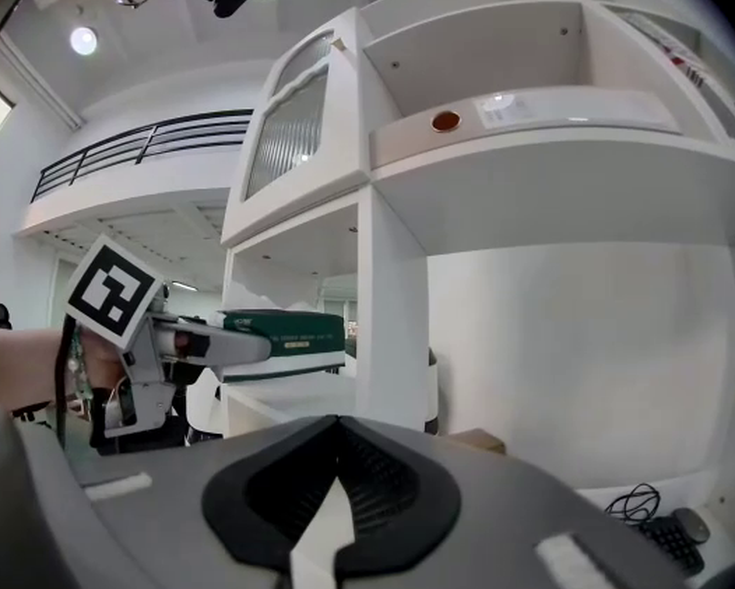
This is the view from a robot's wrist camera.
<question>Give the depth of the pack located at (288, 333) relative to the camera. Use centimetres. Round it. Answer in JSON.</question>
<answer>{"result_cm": 21}</answer>
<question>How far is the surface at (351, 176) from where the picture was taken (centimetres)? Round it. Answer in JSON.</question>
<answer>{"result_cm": 19}</answer>
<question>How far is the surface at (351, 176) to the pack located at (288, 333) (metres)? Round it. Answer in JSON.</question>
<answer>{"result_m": 0.17}</answer>
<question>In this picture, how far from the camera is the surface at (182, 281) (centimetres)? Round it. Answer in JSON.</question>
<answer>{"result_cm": 458}</answer>
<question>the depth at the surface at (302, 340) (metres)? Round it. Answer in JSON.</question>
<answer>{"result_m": 0.22}</answer>
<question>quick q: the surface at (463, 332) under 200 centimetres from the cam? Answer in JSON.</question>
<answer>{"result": true}</answer>
